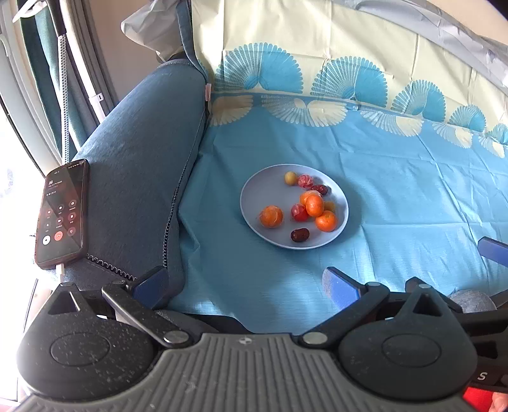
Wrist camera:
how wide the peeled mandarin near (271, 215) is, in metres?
0.04 metres
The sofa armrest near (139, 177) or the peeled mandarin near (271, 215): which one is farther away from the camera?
the peeled mandarin
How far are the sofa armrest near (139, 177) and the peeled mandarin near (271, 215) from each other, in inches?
9 inches
